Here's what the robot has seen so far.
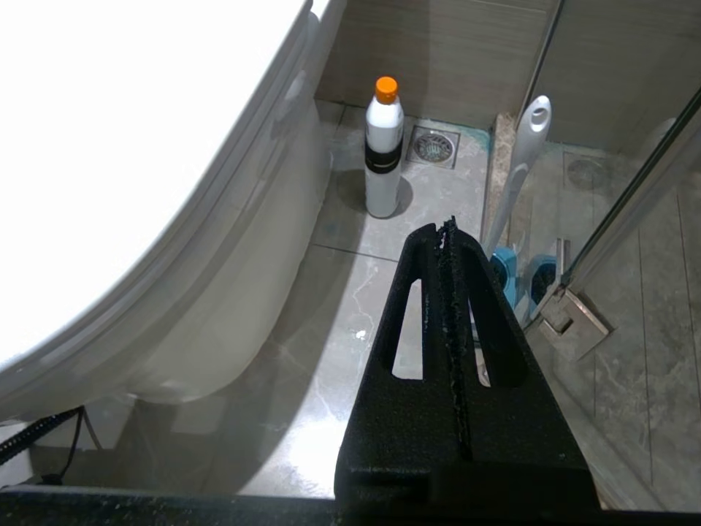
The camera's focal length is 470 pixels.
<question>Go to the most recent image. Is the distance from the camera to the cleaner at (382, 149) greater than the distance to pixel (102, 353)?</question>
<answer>Yes.</answer>
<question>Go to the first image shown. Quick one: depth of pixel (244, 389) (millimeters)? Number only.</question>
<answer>733</answer>
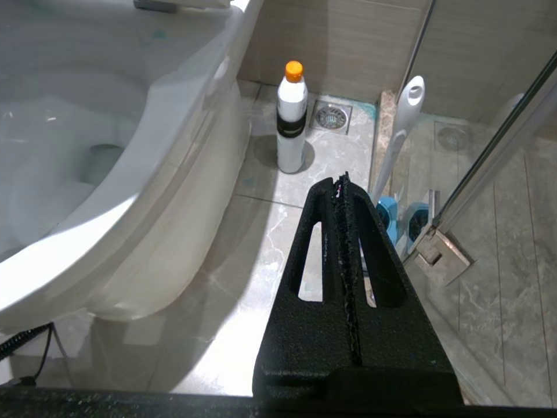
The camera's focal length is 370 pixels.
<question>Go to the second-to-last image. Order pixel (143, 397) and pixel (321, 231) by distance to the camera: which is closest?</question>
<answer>pixel (143, 397)</answer>
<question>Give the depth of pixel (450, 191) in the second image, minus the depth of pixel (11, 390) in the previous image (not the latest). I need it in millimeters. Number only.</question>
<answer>78</answer>
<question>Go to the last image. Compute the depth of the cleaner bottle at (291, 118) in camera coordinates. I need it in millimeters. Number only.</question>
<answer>726</answer>
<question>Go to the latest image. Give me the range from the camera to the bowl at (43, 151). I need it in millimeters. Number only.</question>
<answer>582</answer>
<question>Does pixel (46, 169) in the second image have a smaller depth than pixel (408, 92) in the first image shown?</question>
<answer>Yes.</answer>
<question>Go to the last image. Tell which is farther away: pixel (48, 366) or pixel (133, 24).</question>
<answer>pixel (48, 366)</answer>
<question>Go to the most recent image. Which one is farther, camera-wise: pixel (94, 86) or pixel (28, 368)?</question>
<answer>pixel (28, 368)</answer>
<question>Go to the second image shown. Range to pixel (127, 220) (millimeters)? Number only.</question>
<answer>386</answer>
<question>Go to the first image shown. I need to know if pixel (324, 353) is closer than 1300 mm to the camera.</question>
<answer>Yes.</answer>
